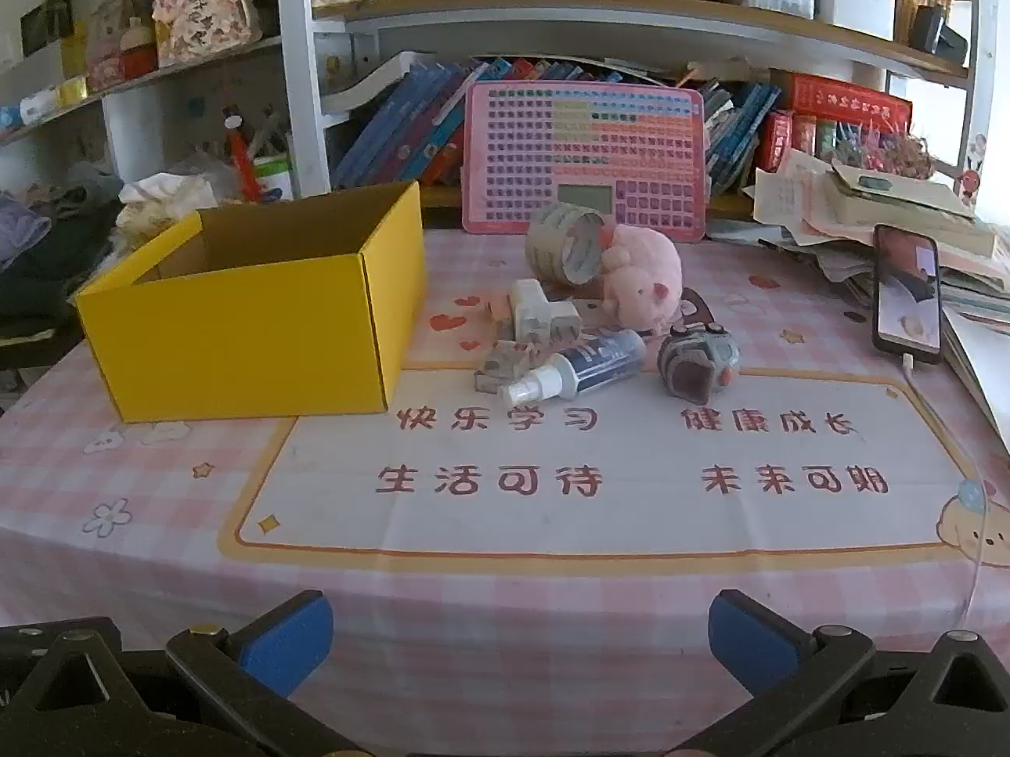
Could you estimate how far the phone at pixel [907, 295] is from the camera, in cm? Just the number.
46.9
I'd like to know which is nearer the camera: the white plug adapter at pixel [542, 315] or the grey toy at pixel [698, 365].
grey toy
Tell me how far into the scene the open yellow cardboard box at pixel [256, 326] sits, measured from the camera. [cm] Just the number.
36.0
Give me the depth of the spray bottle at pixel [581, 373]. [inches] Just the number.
15.8
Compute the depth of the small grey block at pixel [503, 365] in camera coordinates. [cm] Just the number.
42.7
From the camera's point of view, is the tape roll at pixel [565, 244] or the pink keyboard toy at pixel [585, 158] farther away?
pink keyboard toy
